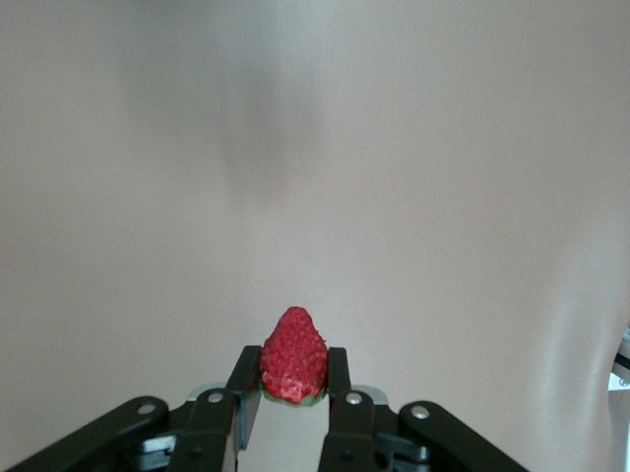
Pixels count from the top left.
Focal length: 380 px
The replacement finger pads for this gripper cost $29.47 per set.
How far off is the strawberry at (x=294, y=356) from whoever took this picture?
Answer: 140 mm
Depth of the spot at pixel (x=472, y=23) from the viewer?
Answer: 293 mm
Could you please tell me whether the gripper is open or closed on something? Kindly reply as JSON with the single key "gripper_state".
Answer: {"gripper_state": "closed on something"}
Next, the distance between the spot at pixel (x=321, y=424) and the strawberry at (x=294, y=356).
Answer: 240 mm
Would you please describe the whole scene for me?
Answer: Two black gripper fingers reach in from the bottom of the view, with a red, strawberry-like object between their tips. Behind them is a smooth, pale grey-beige surface with soft shadows and a faint sheen. Part of a white and black object shows at the right edge.
Need depth of the spot at pixel (x=13, y=171) from the camera.
Answer: 275 mm
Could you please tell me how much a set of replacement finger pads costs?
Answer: A set of replacement finger pads costs $29.47.
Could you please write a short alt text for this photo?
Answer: A red strawberry is held between the black fingers of a gripper against a plain, pale surface.
